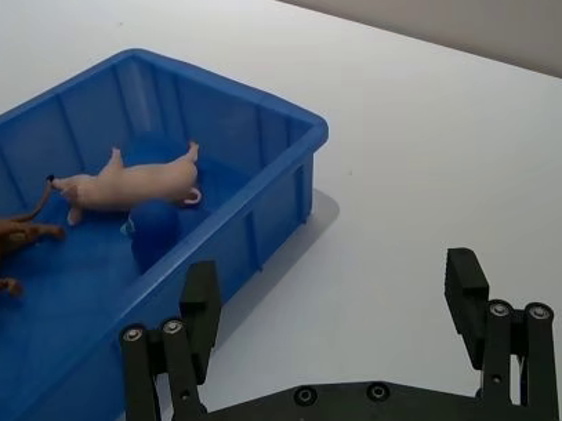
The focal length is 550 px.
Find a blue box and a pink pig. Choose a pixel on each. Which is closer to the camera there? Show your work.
Blue box: at (40, 387), depth ~ 20.0 cm
Pink pig: at (118, 187), depth ~ 34.7 cm
Comparison: 20.0 < 34.7
Answer: blue box
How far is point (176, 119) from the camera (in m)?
0.405
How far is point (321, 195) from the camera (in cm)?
38.2
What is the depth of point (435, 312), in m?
0.308
